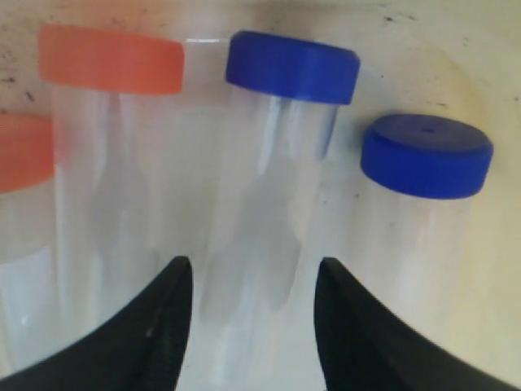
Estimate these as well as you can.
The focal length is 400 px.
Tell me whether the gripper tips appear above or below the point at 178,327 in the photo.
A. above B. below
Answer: A
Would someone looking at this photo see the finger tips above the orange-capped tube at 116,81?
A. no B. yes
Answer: A
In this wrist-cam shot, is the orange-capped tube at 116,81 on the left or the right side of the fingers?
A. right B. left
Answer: B
